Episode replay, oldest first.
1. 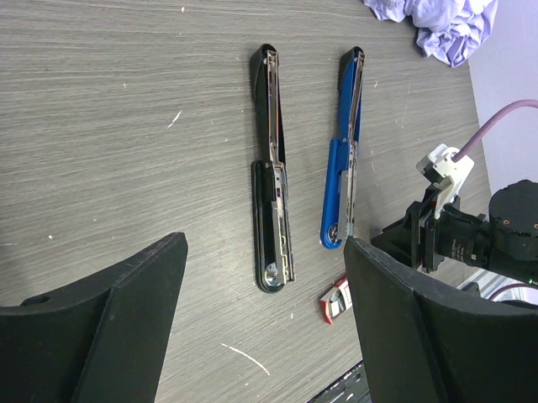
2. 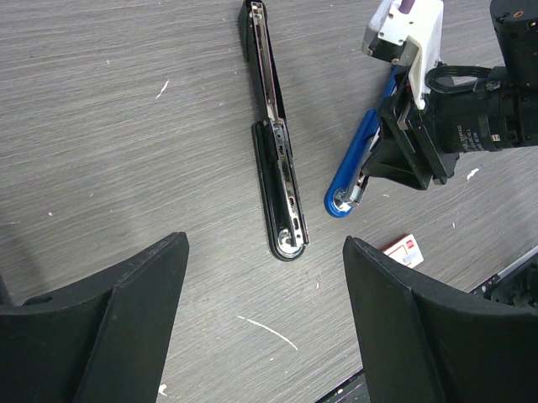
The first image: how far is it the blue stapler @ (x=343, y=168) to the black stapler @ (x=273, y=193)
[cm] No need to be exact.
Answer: 12 cm
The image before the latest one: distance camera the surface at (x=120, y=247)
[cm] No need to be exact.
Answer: Maybe 31 cm.
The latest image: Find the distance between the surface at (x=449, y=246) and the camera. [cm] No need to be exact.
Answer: Around 46 cm.
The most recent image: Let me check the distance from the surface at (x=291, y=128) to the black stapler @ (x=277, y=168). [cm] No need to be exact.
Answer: Around 7 cm.
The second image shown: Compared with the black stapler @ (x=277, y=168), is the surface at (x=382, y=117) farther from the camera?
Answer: no
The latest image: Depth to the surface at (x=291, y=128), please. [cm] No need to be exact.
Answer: 39 cm from the camera.
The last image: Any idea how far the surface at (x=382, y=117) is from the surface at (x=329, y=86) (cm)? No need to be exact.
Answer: Estimated: 16 cm.
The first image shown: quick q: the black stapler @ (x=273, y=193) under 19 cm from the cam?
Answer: no
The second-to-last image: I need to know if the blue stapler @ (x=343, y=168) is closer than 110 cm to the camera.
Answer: yes
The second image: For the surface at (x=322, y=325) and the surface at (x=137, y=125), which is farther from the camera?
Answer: It would be the surface at (x=322, y=325).
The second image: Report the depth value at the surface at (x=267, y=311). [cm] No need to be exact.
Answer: Depth: 35 cm.
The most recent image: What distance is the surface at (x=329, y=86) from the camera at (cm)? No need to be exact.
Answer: It's about 42 cm away.
